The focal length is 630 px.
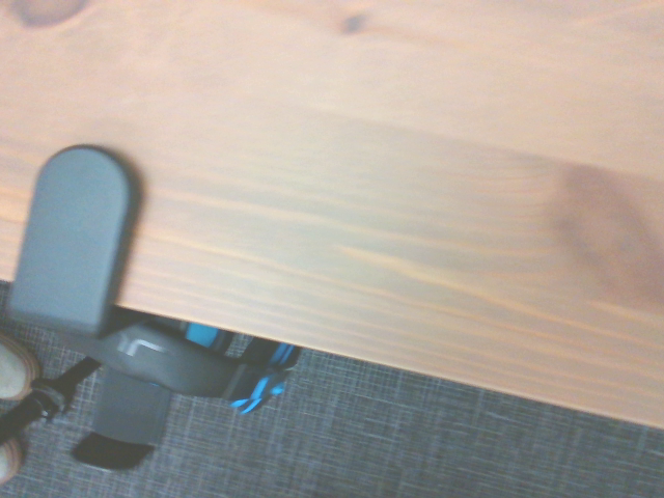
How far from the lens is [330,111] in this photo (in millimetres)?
215

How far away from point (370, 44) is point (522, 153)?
62 millimetres

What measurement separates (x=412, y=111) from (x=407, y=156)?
15mm

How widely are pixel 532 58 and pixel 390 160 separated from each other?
0.056m

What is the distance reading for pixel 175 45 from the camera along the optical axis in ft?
0.731

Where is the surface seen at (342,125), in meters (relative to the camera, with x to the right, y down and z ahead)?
(0.003, -0.041, 0.215)

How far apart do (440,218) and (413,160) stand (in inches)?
0.87

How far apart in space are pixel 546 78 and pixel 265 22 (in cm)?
9.7

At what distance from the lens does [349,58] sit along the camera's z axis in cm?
21.3

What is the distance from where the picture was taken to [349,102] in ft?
0.703

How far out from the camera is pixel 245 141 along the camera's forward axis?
222mm

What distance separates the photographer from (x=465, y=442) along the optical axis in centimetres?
80.2

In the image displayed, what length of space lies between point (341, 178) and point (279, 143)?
0.082ft

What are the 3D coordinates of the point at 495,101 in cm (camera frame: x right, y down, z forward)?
(5.4, -4.7, 21.0)

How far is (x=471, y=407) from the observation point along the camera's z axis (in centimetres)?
79.6

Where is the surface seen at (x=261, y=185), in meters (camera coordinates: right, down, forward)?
(-0.025, -0.020, 0.221)

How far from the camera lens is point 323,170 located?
0.218 metres

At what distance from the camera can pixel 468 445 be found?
0.802 m
